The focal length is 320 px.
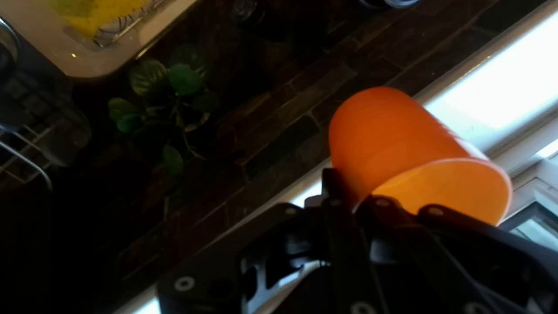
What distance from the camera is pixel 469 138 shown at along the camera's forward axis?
29.3cm

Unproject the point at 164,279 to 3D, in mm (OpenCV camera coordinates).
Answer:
(-32, 33, 87)

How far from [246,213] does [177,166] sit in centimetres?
10.6

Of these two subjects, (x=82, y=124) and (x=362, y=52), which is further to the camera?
(x=82, y=124)

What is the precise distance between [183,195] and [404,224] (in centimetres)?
35.7

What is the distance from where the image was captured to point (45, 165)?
432 millimetres

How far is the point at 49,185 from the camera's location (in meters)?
0.387

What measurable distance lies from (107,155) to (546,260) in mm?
532

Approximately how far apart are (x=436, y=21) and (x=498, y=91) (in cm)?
12.2

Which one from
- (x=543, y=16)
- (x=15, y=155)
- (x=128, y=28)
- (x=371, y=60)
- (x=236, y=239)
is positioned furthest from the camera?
(x=128, y=28)

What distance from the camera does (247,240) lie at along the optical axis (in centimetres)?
10.3

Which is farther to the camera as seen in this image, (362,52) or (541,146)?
(362,52)

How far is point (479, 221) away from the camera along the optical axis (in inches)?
4.48

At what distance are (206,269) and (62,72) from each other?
1.388ft

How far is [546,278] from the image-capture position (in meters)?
0.090

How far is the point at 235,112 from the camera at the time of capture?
49.1 centimetres

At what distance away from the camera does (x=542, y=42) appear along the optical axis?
0.255 meters

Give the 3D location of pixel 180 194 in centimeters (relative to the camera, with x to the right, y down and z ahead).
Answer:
(-13.5, 4.8, 42.6)

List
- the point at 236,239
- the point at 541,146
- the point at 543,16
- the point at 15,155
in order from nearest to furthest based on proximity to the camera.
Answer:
the point at 236,239
the point at 543,16
the point at 541,146
the point at 15,155

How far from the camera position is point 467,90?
26.2 centimetres

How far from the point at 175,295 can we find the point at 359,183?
9.2 centimetres

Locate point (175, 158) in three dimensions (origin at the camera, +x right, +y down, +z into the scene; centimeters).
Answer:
(-12.2, 0.0, 36.7)

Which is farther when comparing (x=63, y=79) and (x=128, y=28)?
(x=128, y=28)
